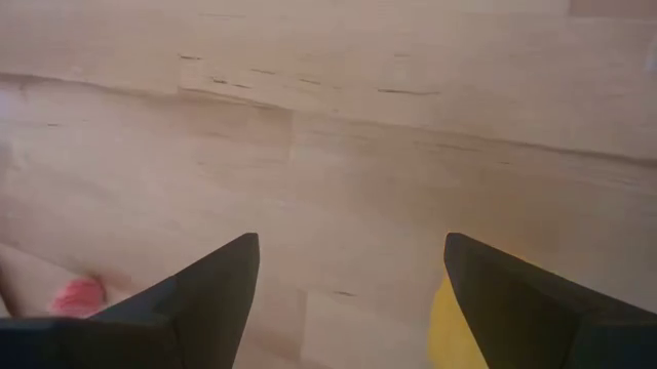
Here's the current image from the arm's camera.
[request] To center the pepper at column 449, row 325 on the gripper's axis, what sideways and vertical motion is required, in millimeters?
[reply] It's 46mm right and 57mm down in the gripper's frame.
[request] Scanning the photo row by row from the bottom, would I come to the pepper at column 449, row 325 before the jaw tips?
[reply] Yes.
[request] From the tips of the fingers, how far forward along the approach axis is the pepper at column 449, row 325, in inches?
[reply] Around 0.9in forward.
